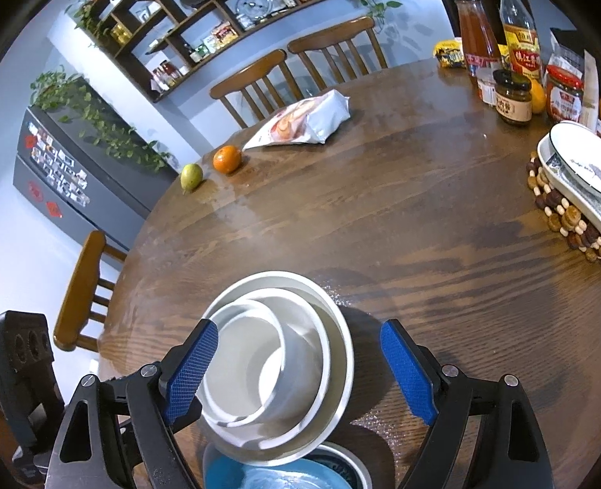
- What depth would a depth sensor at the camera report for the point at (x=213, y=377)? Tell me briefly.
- About 143 mm from the camera.
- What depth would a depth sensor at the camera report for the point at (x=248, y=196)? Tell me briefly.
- About 369 mm from the camera.
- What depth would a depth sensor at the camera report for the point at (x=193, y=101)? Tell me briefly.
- About 1159 mm from the camera.
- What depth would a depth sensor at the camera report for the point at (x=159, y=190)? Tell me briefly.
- About 1263 mm from the camera.
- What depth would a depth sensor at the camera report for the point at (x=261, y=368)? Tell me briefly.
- About 172 mm from the camera.
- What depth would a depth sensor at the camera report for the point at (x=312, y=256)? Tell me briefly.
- About 239 mm from the camera.
